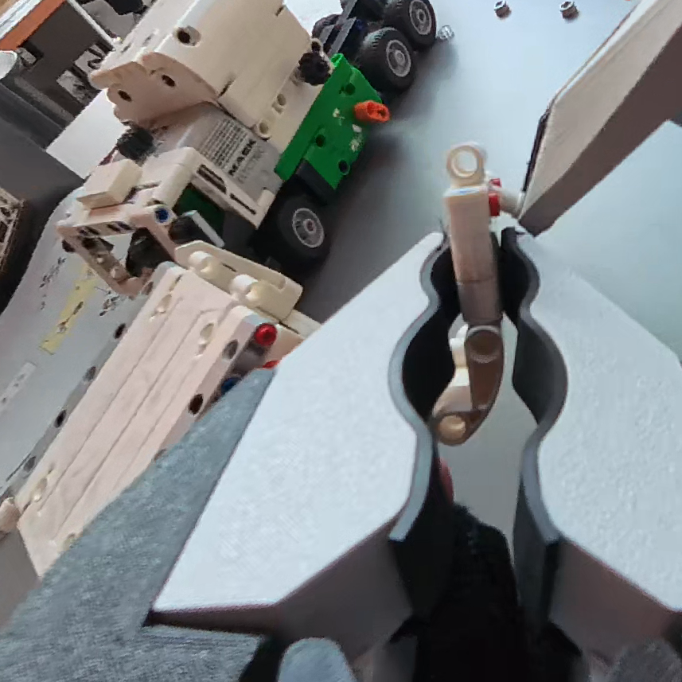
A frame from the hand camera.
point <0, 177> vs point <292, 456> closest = point <292, 456>
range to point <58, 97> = 267.2 centimetres
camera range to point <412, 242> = 26.1 centimetres
